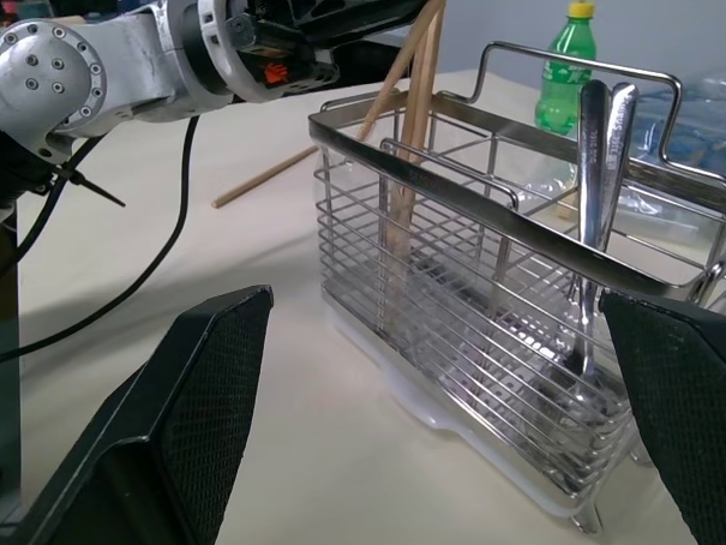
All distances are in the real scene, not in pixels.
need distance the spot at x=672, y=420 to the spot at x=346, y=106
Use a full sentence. The spot at x=346, y=106 lies at a distance from the spot at x=672, y=420 of about 8.4 inches.
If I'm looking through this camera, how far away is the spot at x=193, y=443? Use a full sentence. The range from the camera to the spot at x=193, y=443 is 2.5 inches.
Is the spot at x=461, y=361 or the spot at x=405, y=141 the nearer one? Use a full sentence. Out of the spot at x=461, y=361 and the spot at x=405, y=141, closest to the camera is the spot at x=461, y=361.
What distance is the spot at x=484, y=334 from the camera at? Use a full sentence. The range from the camera to the spot at x=484, y=334 is 8.3 inches.
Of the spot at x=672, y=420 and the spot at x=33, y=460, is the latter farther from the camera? Yes.
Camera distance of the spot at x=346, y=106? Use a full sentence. The spot at x=346, y=106 is at a depth of 9.7 inches.
